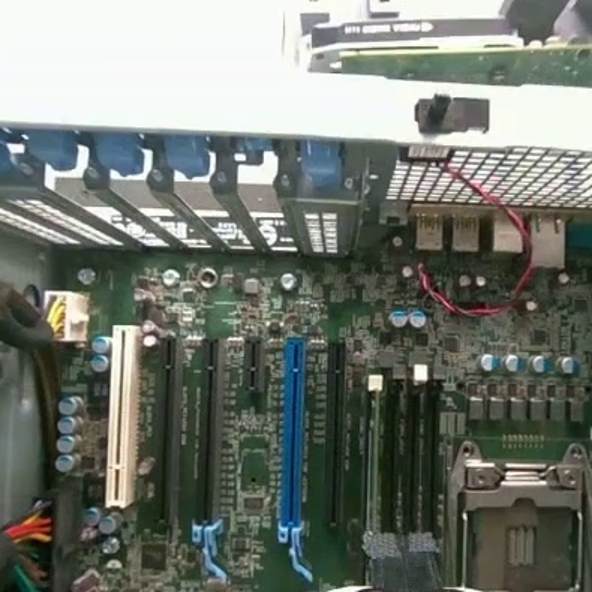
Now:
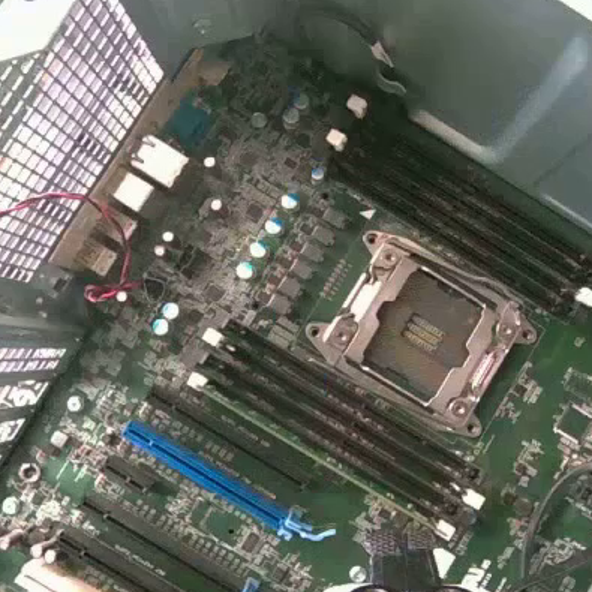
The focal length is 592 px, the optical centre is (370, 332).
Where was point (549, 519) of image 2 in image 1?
out of view
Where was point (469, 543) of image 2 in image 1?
out of view
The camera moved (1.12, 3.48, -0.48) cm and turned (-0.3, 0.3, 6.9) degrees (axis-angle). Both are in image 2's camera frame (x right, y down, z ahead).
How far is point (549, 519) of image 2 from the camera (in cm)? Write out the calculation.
Match in image 1: out of view, so can't triangulate
Estimated depth ≈ 30.1 cm
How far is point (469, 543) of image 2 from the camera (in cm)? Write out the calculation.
Match in image 1: out of view, so can't triangulate
Estimated depth ≈ 29.8 cm
